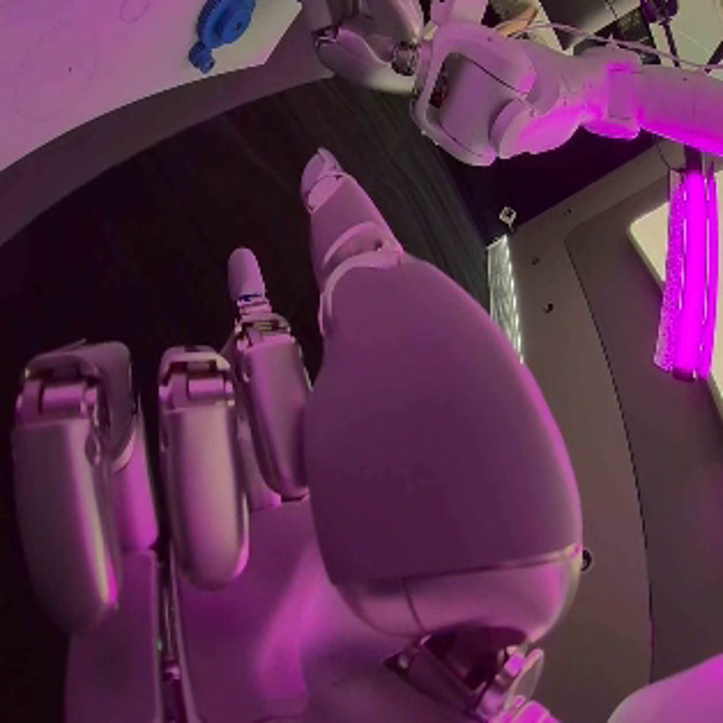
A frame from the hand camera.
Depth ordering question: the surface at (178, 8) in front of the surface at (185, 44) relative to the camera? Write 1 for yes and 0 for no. 1
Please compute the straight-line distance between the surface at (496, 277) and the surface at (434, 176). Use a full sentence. Taking depth into account, the surface at (496, 277) and the surface at (434, 176) are 31.9 in apart.
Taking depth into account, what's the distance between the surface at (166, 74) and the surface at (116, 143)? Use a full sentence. The Euclidean distance from the surface at (166, 74) to the surface at (116, 143) measures 3.1 in.
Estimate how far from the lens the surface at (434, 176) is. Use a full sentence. From the viewpoint of this photo, the surface at (434, 176) is 84.6 in away.
